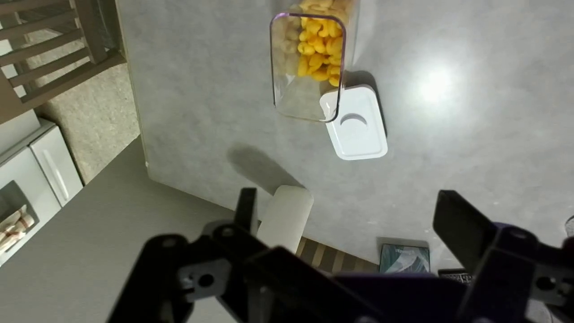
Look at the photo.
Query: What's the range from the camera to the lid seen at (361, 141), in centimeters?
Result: 67.9 centimeters, roughly.
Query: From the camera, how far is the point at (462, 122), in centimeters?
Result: It's about 60.4 centimeters away.
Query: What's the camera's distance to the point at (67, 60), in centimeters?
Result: It's 115.7 centimeters away.
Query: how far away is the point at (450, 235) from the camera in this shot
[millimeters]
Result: Depth: 146 millimeters.
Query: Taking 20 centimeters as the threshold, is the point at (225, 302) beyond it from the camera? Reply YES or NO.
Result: NO.
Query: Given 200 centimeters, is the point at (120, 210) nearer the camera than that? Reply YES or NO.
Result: YES.
